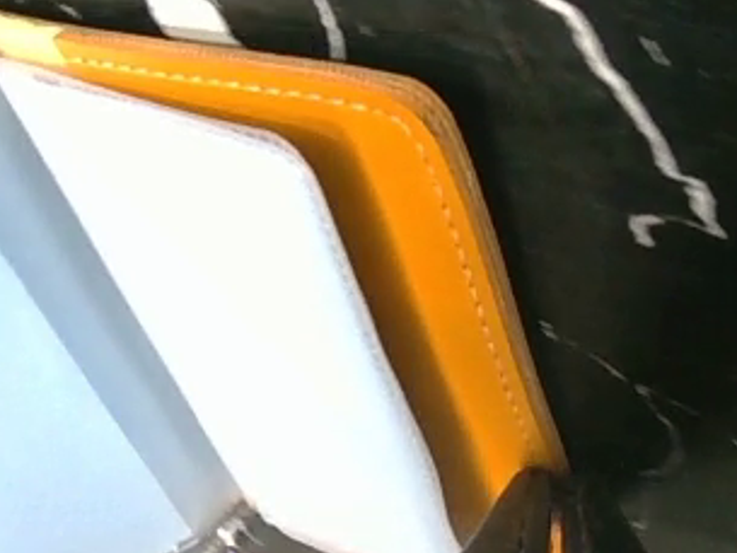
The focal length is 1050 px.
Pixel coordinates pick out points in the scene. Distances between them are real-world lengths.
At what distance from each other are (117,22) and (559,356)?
6.8cm

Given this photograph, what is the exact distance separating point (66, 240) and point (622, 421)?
0.086 m

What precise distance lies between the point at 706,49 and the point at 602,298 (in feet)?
0.120

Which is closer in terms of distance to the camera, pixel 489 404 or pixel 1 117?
pixel 489 404

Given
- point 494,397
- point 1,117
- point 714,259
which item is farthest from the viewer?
point 1,117

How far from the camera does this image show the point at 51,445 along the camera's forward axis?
0.582ft

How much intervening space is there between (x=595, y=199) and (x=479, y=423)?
1.61 inches

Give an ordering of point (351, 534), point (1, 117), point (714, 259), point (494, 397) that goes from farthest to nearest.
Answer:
1. point (351, 534)
2. point (1, 117)
3. point (494, 397)
4. point (714, 259)

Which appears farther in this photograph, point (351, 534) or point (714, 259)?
point (351, 534)

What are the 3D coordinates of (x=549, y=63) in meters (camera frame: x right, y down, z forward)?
(0.017, -0.020, 0.100)

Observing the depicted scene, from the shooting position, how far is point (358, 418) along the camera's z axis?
0.482 ft

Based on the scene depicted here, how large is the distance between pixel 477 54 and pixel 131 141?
0.170ft

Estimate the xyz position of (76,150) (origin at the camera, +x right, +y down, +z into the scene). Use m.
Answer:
(-0.037, -0.016, 0.149)

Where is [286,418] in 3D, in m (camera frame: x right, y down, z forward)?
(-0.012, 0.022, 0.162)

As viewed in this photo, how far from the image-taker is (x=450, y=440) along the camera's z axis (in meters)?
0.143

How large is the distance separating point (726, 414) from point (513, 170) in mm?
38

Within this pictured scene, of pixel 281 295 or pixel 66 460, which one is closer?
pixel 281 295

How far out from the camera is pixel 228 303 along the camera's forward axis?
0.491ft

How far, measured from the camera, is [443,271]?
11.9 centimetres

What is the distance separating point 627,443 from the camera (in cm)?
13.2

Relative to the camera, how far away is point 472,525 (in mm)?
154

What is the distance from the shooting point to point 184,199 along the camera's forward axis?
13.9cm

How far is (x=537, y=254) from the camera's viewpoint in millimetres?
118
